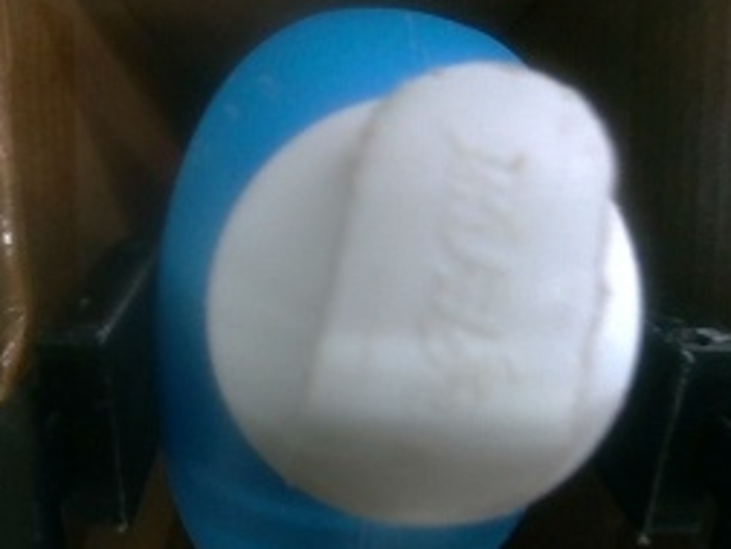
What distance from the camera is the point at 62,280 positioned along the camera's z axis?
75 mm

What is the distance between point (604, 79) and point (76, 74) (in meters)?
0.08

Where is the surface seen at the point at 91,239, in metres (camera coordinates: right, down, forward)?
(-0.038, -0.005, 0.083)

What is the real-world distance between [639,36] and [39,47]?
0.298ft

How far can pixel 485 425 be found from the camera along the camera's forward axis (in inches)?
2.47

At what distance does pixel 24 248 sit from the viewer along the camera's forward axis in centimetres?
7.1

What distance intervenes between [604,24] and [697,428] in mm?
57

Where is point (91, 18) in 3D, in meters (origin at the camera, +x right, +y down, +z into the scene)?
(-0.042, -0.039, 0.090)

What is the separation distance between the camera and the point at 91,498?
0.07m

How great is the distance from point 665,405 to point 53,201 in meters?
0.08

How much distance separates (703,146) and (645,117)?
0.048 ft

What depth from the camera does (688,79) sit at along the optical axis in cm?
9.1

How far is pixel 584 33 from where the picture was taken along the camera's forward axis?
0.327ft

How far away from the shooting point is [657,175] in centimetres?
8.4

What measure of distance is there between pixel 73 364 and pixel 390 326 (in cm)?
3.4

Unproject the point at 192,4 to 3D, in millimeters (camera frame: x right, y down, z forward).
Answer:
(-28, -44, 99)

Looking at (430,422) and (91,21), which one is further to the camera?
(91,21)

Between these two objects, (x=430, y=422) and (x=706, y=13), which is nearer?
(x=430, y=422)

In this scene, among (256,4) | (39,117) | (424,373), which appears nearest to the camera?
(424,373)

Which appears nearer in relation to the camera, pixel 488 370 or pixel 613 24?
pixel 488 370

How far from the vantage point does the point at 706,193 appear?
0.09m

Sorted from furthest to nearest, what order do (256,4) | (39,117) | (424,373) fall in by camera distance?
1. (256,4)
2. (39,117)
3. (424,373)

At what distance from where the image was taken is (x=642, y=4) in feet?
0.33
